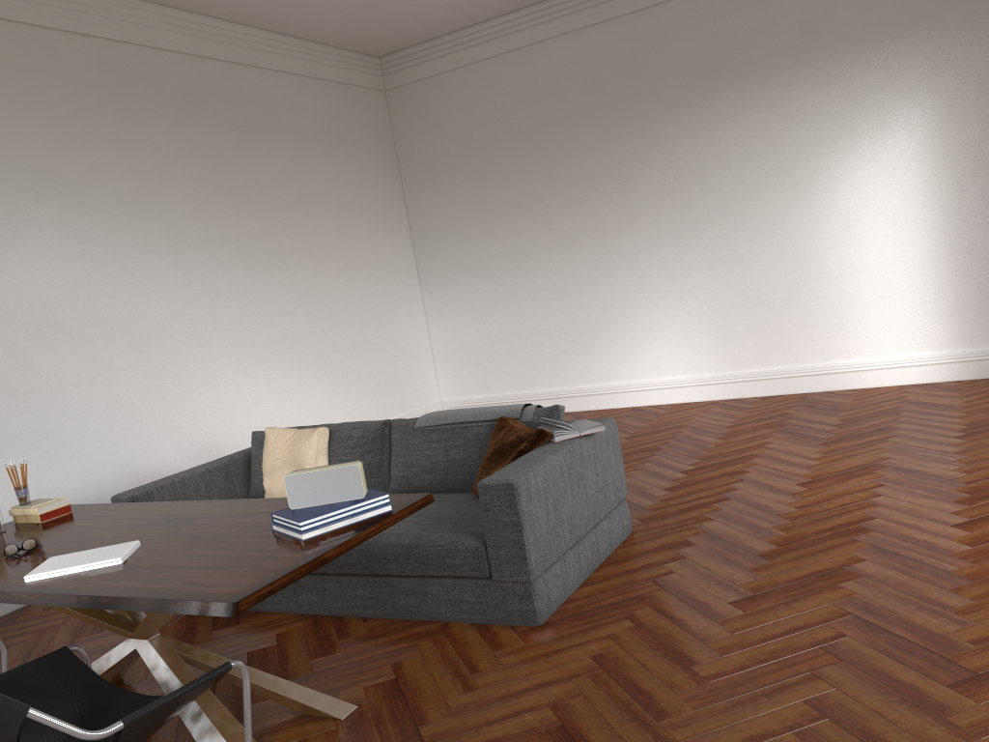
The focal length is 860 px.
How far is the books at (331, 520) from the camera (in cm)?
301.4
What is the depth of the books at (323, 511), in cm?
302.4
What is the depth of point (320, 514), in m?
3.017
